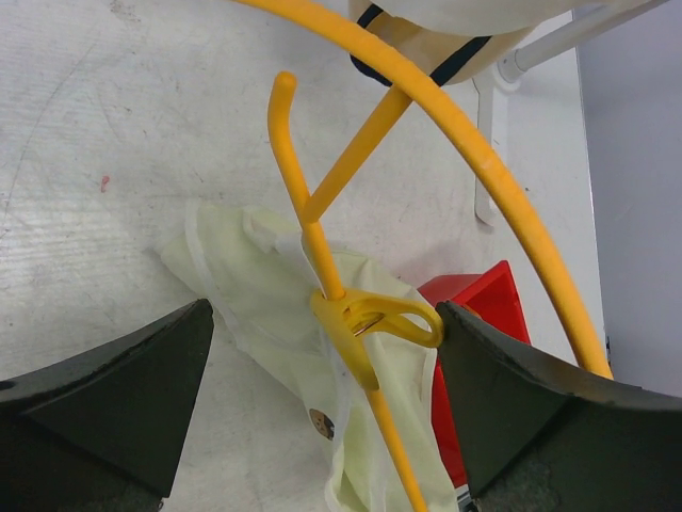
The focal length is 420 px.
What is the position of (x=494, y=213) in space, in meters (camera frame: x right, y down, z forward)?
(0.170, -0.051, 0.454)

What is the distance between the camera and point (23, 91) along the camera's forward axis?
244 millimetres

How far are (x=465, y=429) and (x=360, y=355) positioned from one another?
0.04m

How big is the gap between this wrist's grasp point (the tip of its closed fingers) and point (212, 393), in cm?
18.6

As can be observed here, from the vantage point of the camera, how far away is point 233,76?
0.32 meters

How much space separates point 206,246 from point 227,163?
0.09 metres

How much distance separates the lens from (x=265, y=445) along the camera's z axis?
316mm

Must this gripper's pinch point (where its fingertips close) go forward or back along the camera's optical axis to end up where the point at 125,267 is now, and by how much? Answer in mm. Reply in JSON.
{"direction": "forward", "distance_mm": 120}

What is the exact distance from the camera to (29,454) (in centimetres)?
6.2

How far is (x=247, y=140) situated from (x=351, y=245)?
0.12m

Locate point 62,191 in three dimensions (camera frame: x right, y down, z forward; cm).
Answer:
(-16.8, -4.2, 25.2)

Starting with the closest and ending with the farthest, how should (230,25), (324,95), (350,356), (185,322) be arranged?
(185,322) → (350,356) → (230,25) → (324,95)

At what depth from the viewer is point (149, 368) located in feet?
0.33

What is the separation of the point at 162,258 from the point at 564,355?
520 mm

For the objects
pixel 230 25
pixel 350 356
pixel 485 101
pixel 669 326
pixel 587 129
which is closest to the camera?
pixel 350 356

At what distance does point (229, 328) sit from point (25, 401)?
0.765 feet

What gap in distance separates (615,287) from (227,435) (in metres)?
0.65

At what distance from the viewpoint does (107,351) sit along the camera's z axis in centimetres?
9.5

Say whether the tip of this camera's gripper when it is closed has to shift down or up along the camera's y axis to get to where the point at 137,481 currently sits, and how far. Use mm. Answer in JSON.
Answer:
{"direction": "down", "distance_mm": 33}

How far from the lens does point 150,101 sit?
11.13 inches

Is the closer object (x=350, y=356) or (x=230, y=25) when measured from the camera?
(x=350, y=356)

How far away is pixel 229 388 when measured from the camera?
0.994 ft

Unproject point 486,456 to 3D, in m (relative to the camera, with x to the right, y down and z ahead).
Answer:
(0.035, 0.046, 0.098)

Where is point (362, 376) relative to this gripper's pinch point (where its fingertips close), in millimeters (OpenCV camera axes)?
(14, 24, 0)

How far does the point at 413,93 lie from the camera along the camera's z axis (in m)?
0.10

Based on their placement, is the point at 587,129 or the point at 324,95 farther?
the point at 587,129

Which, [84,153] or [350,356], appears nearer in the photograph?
[350,356]
